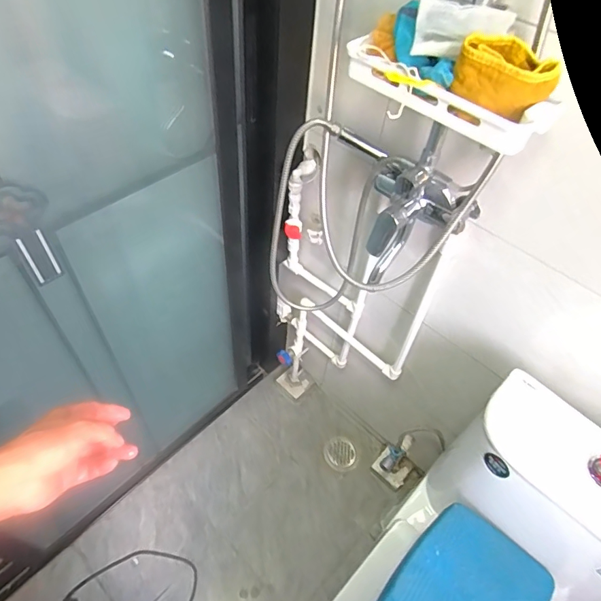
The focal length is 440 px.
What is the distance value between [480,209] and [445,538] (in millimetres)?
593

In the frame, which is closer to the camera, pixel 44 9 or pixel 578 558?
pixel 578 558

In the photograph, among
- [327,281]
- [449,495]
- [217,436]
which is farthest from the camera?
[217,436]

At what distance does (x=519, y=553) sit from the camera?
2.666 ft

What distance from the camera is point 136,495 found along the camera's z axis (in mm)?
1357

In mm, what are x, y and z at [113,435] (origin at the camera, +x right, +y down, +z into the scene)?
(-200, 145, 475)

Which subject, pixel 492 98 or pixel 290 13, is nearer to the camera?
pixel 492 98

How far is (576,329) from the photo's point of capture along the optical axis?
0.768 meters

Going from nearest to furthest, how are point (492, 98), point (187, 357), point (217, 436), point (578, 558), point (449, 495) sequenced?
1. point (492, 98)
2. point (578, 558)
3. point (449, 495)
4. point (187, 357)
5. point (217, 436)

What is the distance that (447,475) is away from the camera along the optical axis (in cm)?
101.0

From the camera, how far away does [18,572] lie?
3.936 ft

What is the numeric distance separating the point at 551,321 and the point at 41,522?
127.0 cm

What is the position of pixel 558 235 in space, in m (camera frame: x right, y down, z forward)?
(0.420, -0.106, 0.720)

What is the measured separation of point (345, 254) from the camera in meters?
1.061

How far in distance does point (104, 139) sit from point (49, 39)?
256mm

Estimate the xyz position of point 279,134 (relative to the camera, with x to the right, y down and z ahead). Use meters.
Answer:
(-0.049, -0.394, 1.052)

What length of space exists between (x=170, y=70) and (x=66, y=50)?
0.891 ft

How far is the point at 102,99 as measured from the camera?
1.183m

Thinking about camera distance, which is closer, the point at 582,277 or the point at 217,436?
the point at 582,277

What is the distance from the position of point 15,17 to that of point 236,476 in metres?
1.350

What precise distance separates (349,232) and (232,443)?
2.666 feet

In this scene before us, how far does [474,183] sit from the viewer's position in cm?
69.0

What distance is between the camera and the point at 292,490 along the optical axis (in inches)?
55.26
